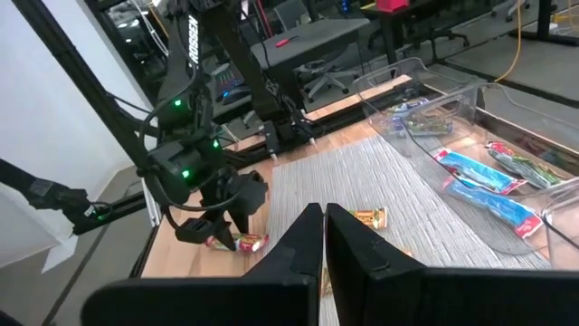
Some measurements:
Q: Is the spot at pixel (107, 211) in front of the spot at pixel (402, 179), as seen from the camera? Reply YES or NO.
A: NO
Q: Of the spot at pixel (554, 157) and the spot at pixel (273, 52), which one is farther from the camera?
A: The spot at pixel (273, 52)
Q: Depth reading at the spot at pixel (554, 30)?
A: Approx. 2.45 m
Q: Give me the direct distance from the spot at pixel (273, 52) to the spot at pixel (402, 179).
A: Approx. 0.89 m
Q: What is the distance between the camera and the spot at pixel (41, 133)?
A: Approx. 2.58 m
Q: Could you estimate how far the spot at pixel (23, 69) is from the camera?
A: Approx. 2.53 m
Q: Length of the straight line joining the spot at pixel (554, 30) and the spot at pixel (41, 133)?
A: Approx. 4.53 m
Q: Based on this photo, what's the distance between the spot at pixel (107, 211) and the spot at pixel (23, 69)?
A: Approx. 2.71 m
